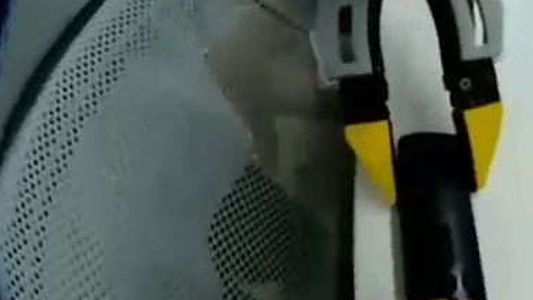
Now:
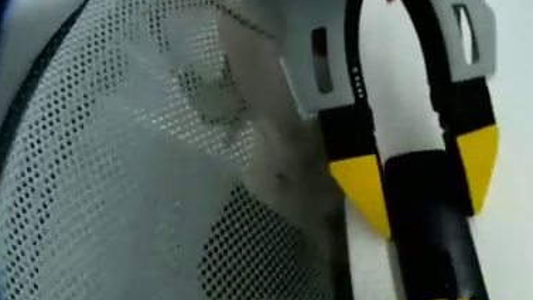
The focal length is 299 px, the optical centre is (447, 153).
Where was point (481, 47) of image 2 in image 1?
[490, 32]
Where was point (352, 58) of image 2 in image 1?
[373, 34]
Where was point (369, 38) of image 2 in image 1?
[391, 29]
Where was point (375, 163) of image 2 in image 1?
[386, 129]
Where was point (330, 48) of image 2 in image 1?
[354, 24]
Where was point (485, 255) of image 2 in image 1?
[487, 239]
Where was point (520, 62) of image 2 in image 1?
out of view
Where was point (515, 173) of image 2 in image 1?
[523, 163]
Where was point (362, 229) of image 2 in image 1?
[368, 201]
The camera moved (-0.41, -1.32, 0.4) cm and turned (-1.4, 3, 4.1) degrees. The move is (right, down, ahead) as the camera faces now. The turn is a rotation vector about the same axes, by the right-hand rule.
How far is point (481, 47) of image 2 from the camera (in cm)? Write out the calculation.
In image 1: (490, 32)
Lens distortion: too large to triangulate
Depth ≈ 12.3 cm
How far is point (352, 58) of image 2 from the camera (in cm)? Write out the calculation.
In image 1: (373, 34)
Lens distortion: too large to triangulate
Depth ≈ 11.4 cm
